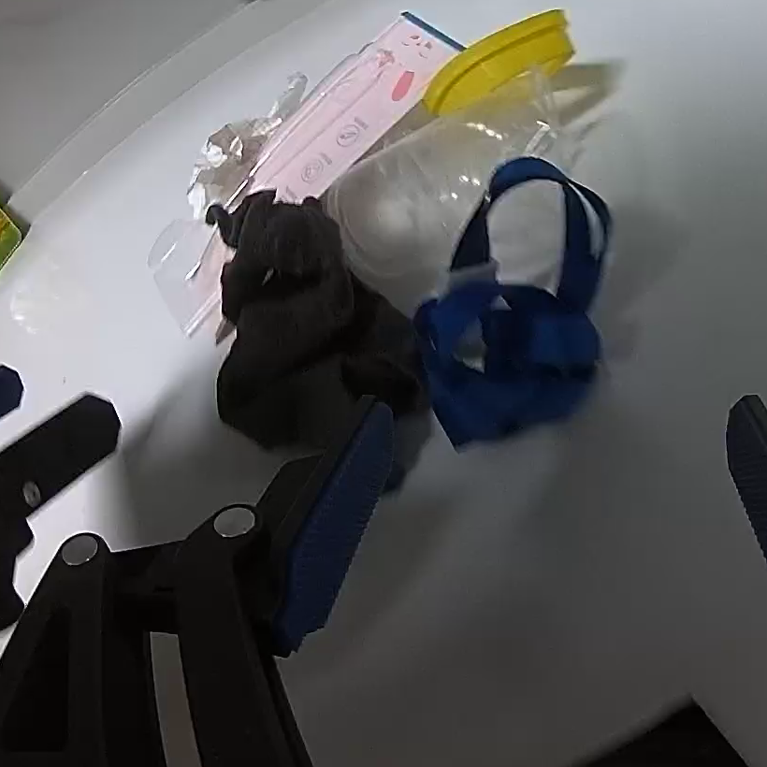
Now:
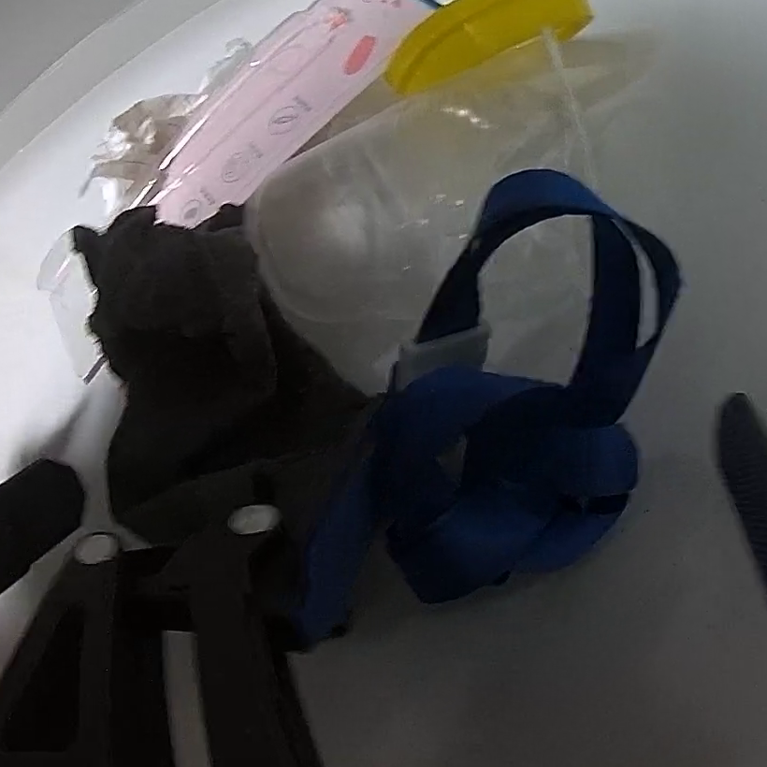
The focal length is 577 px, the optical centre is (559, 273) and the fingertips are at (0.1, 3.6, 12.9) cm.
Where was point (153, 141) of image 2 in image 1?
[241, 155]
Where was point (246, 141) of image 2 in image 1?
[318, 152]
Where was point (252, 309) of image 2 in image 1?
[340, 257]
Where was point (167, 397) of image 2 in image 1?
[271, 326]
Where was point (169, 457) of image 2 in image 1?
[271, 368]
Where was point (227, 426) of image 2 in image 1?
[318, 338]
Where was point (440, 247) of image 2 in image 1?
[464, 214]
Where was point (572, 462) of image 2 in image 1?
[553, 342]
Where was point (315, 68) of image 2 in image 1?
[369, 97]
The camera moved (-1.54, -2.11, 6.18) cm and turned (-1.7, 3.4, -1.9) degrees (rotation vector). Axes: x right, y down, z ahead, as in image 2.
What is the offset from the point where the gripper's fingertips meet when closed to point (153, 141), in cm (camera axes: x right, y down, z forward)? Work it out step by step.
In image 1: (241, 155)
Lens distortion: too large to triangulate
Depth by eye ~ 16.5 cm
Right of the camera ~ -14.6 cm
Down from the camera ~ -4.7 cm
From the fingertips = (right, down, depth) - fingertips = (-14.6, -4.7, 16.5) - (0.1, 3.6, 12.9) = (-14.7, -8.3, 3.6) cm
Is that point where the fingertips would close? no
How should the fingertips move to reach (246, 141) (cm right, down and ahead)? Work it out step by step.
In image 1: (318, 152)
Lens distortion: too large to triangulate
Depth by eye ~ 17.2 cm
Right of the camera ~ -10.7 cm
Down from the camera ~ -4.5 cm
From the fingertips = (right, down, depth) - fingertips = (-10.7, -4.5, 17.2) - (0.1, 3.6, 12.9) = (-10.8, -8.1, 4.3) cm
Is that point where the fingertips would close? no
